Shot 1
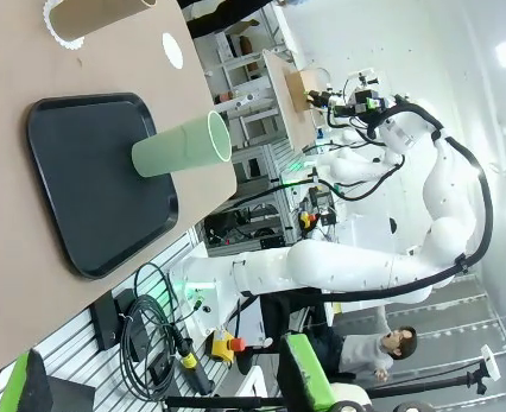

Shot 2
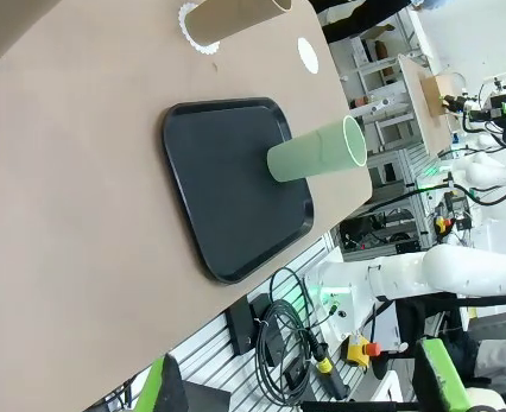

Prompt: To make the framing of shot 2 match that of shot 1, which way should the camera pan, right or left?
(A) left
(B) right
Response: B

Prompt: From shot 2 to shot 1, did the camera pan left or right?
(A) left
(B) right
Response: B

